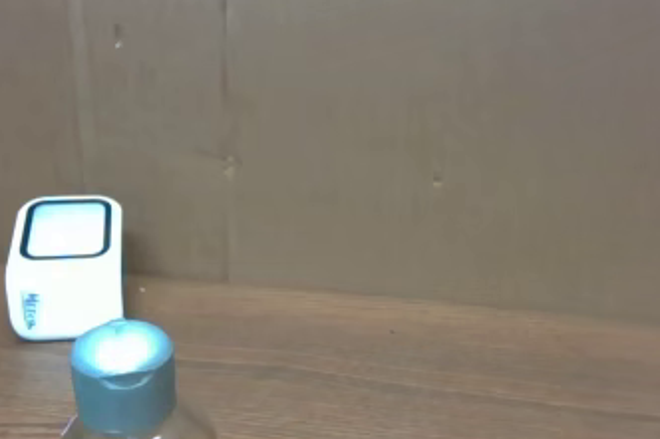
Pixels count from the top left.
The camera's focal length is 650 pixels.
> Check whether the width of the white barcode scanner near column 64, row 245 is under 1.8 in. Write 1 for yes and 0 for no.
0
